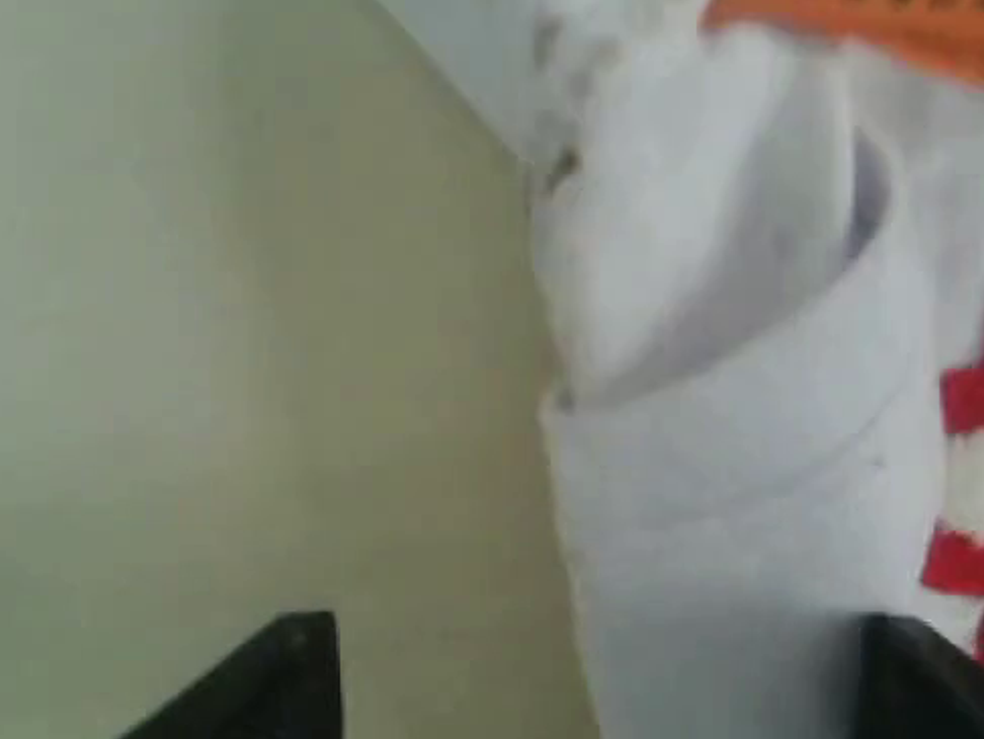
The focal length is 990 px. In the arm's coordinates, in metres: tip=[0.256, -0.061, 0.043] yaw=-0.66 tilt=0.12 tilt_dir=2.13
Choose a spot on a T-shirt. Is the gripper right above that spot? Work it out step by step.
T-shirt: pixel (744, 507)
Spot straight below the gripper: (611, 675)
Error right in the picture ≈ 0.015 m
Error up in the picture ≈ 0.022 m
Picture right, in the arm's axes = (cos(yaw), sin(yaw)) = (cos(-0.66), sin(-0.66)) = (0.790, -0.613)
Picture up, in the arm's axes = (-sin(yaw), cos(yaw)) = (0.613, 0.790)
Move = error right × picture right + error up × picture up = 0.015 × (0.790, -0.613) + 0.022 × (0.613, 0.790) = (0.025, 0.008) m
Target = tip + move = (0.256, -0.061) + (0.025, 0.008) = (0.281, -0.053) m
Distance to move = √(0.025² + 0.008²) = 0.026 m
Lined up (within 0.02 m)? 0.026 ≥ 0.02, so no
